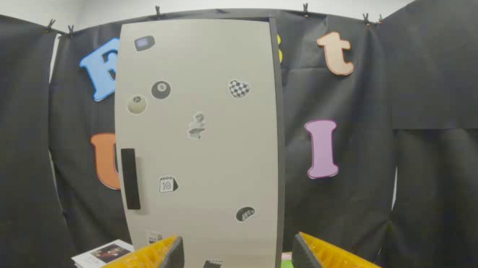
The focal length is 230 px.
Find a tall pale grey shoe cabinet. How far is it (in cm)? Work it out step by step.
Location: (199, 151)
Opposite edges: (114, 156), (283, 151)
Size in the image = √((283 − 114)² + (156 − 151)²) = 169 px
True size ≈ 29.0 cm
Distance = focal length × true size / size in the image = 230 × 29.0 / 169 = 39.5 cm
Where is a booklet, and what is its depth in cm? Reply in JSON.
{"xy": [103, 255], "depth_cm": 68.7}
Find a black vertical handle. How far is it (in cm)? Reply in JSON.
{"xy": [131, 177], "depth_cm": 35.7}
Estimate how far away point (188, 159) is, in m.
0.383
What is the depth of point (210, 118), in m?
0.385
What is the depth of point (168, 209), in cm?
38.0
